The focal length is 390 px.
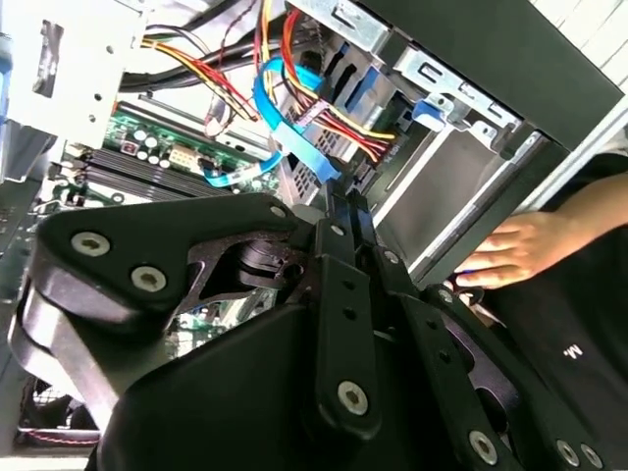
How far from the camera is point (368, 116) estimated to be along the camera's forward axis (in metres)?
0.206

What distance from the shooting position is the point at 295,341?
0.265 ft

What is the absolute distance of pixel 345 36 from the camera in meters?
0.155

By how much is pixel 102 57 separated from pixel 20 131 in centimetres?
6.9

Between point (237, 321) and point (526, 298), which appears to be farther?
point (526, 298)

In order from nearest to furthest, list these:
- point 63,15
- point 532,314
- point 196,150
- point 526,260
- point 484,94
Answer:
point 63,15 < point 484,94 < point 196,150 < point 526,260 < point 532,314

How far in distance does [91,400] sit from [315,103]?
14.6cm

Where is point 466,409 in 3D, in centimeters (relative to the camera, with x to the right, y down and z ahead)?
(2.9, 3.4, 7.3)

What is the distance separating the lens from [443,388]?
7.5 cm

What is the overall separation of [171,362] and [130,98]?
0.959 feet

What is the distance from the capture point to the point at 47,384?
0.335 meters

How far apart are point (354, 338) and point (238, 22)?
0.281m

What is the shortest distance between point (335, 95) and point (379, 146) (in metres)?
0.071

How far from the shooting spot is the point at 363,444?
0.061 meters

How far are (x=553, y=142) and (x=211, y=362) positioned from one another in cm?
21.6

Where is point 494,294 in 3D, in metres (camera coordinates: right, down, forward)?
(0.364, 0.123, 0.775)

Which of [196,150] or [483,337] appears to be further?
[196,150]

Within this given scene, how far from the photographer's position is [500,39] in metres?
0.165

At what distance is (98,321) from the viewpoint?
0.223 feet

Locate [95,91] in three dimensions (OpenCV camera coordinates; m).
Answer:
(-0.086, -0.056, 0.153)

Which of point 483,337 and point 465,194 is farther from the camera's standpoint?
point 465,194

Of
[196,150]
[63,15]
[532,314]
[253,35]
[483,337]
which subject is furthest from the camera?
[532,314]

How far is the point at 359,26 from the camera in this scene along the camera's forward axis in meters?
0.153
